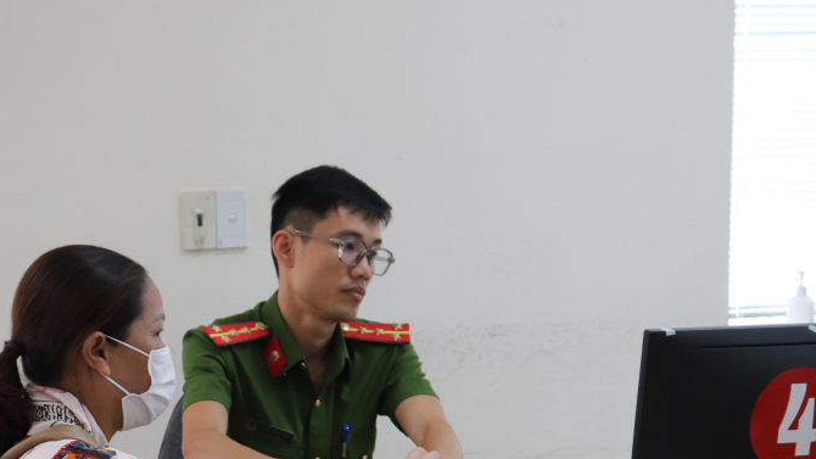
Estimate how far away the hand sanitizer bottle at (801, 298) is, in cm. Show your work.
Edges: (801, 270), (800, 323)
Actual size ~ 16.4 cm
Apparent size = sqrt((801 - 800)**2 + (323 - 270)**2) = 53 px
Focal length ~ 1010 px
Depth = focal length * actual size / apparent size = 1010 * 16.4 / 53 = 312.5 cm
